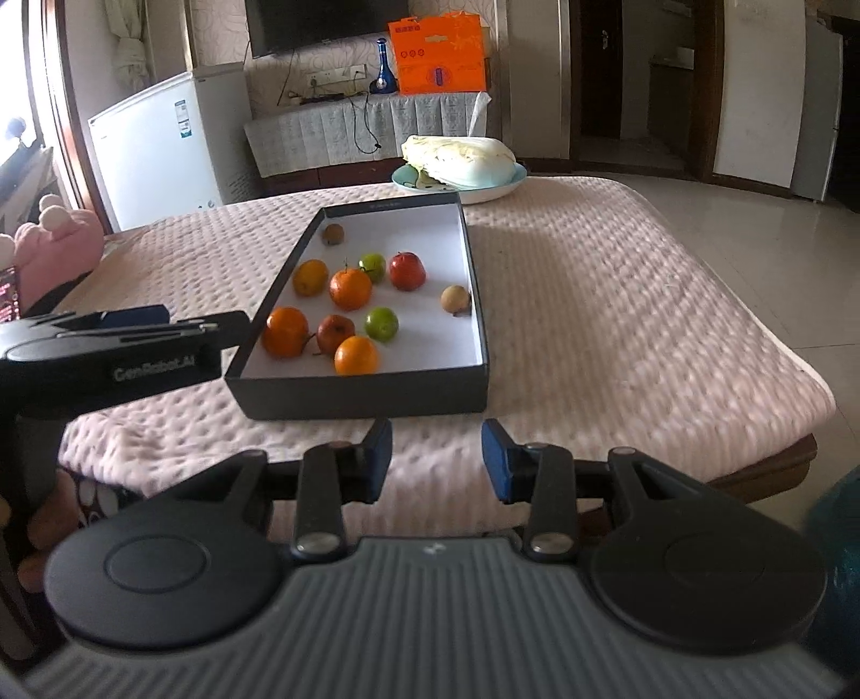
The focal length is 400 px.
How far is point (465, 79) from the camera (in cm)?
151.5
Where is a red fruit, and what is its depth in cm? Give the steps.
Location: (407, 275)
Opposite edges: (407, 252), (407, 291)
Apparent span = 291 - 252 = 39 px
True span ≈ 3.5 cm
Distance from the camera = focal length · true span / apparent span = 400 · 3.5 / 39 = 35.9 cm
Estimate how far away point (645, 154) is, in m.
2.387
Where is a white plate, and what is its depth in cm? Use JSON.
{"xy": [476, 195], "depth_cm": 50.9}
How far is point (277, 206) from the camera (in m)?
0.611
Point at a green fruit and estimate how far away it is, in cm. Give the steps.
Location: (380, 323)
Opposite edges: (364, 324), (398, 324)
Apparent span = 398 - 364 = 34 px
True span ≈ 2.6 cm
Distance from the camera = focal length · true span / apparent span = 400 · 2.6 / 34 = 30.6 cm
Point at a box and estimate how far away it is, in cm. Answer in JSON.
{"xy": [437, 52], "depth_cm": 143.5}
